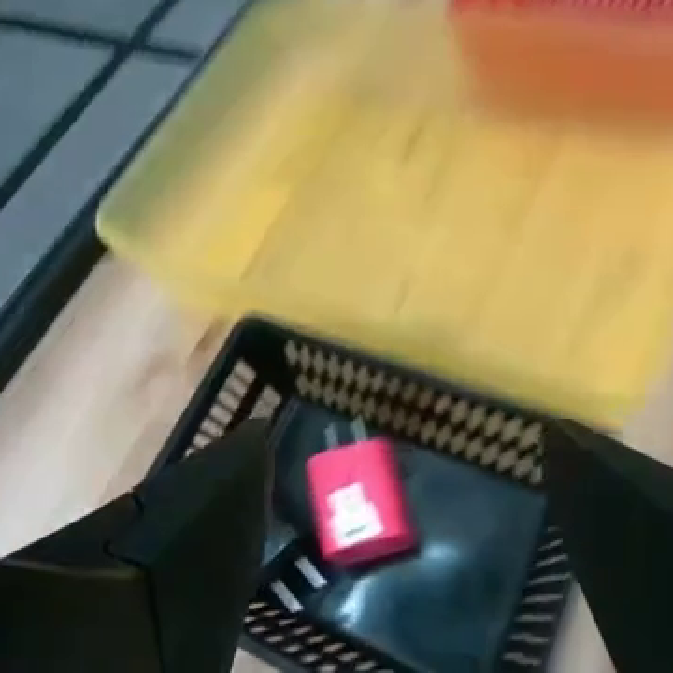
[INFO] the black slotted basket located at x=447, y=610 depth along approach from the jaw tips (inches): 4
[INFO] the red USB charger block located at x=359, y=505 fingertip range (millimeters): 126
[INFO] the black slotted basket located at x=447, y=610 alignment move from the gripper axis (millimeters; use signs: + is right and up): [25, -123]
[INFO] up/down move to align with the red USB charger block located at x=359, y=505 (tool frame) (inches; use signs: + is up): -3
